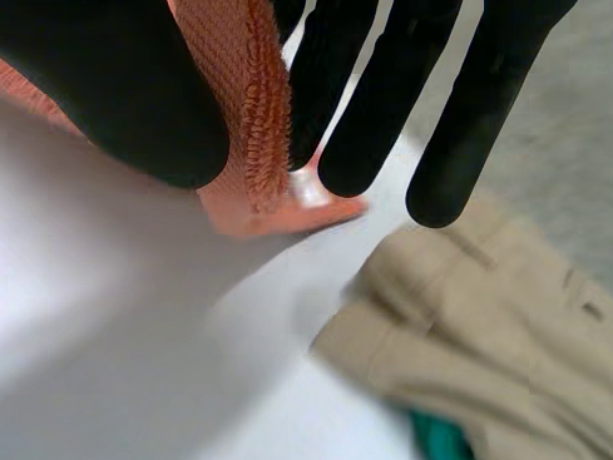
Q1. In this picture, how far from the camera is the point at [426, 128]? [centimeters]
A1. 64.8 centimeters

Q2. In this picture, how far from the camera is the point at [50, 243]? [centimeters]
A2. 22.5 centimeters

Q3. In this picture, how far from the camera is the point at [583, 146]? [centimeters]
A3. 57.6 centimeters

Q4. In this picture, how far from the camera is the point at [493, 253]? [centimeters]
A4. 32.9 centimeters

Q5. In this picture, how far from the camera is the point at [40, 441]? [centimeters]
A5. 18.2 centimeters

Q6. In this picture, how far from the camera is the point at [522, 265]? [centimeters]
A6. 33.2 centimeters

